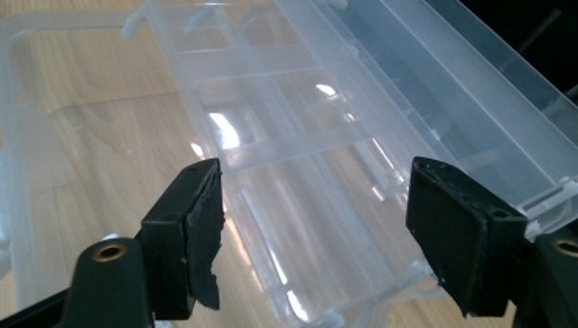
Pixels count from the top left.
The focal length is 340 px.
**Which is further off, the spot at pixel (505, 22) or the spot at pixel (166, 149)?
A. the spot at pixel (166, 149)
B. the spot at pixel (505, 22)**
B. the spot at pixel (505, 22)

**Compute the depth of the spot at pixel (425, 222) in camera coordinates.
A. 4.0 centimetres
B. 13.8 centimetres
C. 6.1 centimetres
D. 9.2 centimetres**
D. 9.2 centimetres

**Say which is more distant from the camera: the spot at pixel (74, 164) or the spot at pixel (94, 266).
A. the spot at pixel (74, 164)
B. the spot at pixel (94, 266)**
A. the spot at pixel (74, 164)

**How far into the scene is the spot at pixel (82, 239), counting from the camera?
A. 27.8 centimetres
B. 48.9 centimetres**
A. 27.8 centimetres

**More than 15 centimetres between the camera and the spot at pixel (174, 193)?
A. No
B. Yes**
A. No

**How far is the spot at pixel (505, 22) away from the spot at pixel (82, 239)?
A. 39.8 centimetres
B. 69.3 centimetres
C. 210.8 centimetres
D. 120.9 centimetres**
C. 210.8 centimetres

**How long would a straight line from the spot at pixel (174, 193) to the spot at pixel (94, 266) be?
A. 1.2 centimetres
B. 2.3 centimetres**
B. 2.3 centimetres

